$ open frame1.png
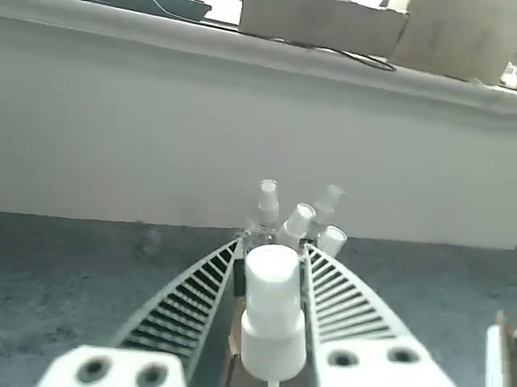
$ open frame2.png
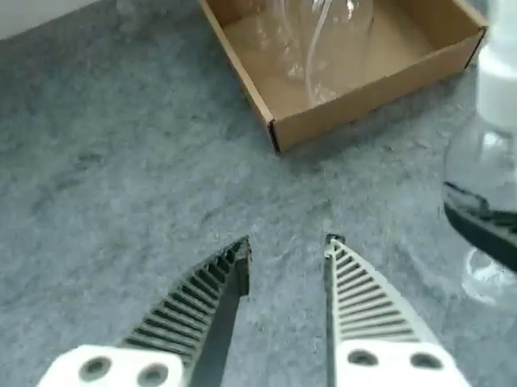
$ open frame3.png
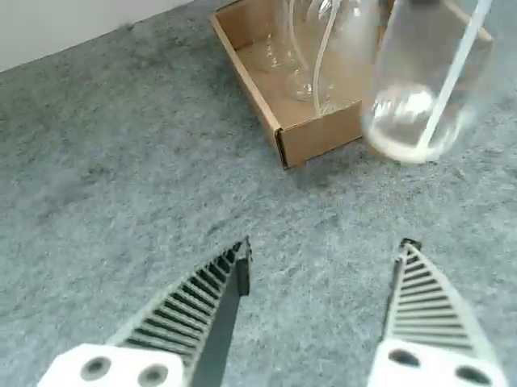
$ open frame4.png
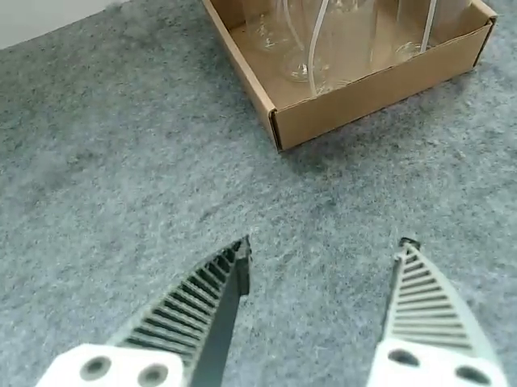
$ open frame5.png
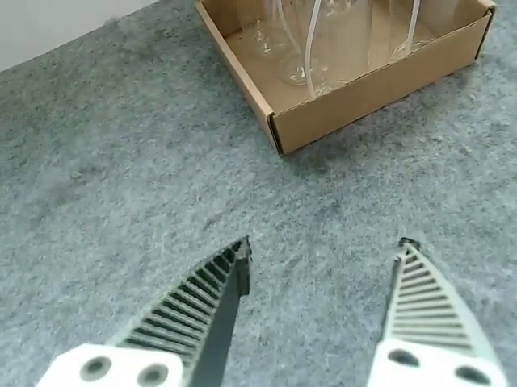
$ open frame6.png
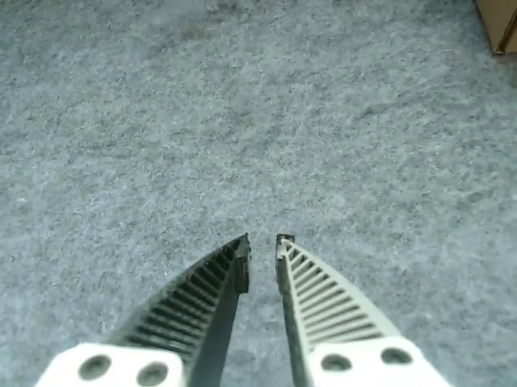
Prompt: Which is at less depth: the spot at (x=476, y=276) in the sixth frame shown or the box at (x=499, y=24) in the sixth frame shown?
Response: The spot at (x=476, y=276) in the sixth frame shown.

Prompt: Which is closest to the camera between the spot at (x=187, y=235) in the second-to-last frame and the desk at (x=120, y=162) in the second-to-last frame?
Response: The spot at (x=187, y=235) in the second-to-last frame.

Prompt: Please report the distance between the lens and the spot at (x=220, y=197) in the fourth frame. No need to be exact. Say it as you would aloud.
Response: Ten inches.

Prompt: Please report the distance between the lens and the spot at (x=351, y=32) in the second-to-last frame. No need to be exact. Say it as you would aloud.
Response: Eleven inches.

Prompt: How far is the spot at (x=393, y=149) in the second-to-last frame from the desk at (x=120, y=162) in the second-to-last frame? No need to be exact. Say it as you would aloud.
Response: Eight inches.

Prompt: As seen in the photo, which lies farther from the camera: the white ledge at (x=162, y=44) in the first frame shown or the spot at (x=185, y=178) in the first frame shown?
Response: The spot at (x=185, y=178) in the first frame shown.

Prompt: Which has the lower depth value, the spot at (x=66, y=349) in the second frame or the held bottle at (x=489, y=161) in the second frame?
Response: The held bottle at (x=489, y=161) in the second frame.

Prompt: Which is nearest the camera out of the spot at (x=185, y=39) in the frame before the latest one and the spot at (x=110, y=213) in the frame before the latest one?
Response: The spot at (x=110, y=213) in the frame before the latest one.

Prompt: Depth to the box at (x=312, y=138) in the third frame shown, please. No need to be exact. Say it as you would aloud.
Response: Nine inches.

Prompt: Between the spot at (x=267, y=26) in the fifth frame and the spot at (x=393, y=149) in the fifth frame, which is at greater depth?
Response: The spot at (x=267, y=26) in the fifth frame.

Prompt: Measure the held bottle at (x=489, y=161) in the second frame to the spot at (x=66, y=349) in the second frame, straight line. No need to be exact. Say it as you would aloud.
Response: Ten inches.

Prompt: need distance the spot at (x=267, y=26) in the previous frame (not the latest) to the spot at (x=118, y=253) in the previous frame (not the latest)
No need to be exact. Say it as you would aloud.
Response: Nine inches.

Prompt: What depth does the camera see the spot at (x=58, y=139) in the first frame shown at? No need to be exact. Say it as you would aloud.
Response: Eighteen inches.

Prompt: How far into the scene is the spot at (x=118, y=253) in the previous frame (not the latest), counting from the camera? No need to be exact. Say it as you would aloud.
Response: Nine inches.

